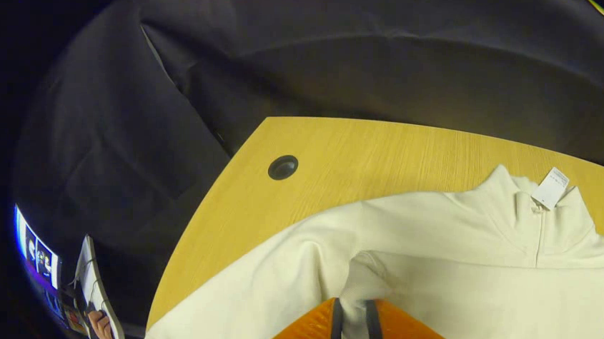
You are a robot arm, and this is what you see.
Input: The wooden table located at (336, 155) and the cream garment located at (464, 248): which one is nearer to the camera?
Output: cream garment
Input: Which is the closer of the two, pixel (279, 88) or pixel (497, 229)?
Output: pixel (497, 229)
Input: Pixel (281, 207) and pixel (460, 223): which is further from the camera?
Output: pixel (281, 207)
Input: Which is more close to camera, pixel (505, 315) or pixel (508, 184)?
Output: pixel (505, 315)
Input: Give me the range from the camera to pixel (454, 125). Report lengths in m.
Output: 0.317
Input: If you stretched a string from the cream garment located at (464, 248) straight to the wooden table located at (336, 155), how long would it be? Report lengths in m.
Output: 0.244
Input: Tell me the distance between pixel (281, 207) and pixel (505, 315). Report lengths in m.
Output: 0.324
